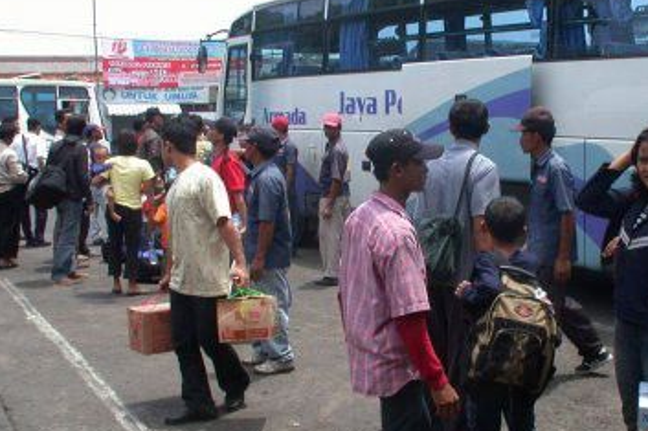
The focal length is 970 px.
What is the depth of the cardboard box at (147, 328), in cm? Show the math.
Endpoints: (150, 302), (150, 355)
Real size ≈ 32.0 cm
Size in pixels = 355 − 302 = 53 px
Depth = focal length × real size ÷ size in pixels = 970 × 32.0 ÷ 53 = 585.7 cm
